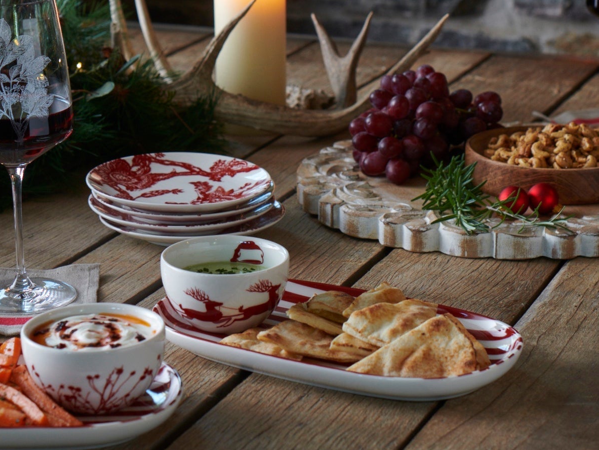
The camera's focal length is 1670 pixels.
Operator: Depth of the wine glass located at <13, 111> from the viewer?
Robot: About 1.21 meters
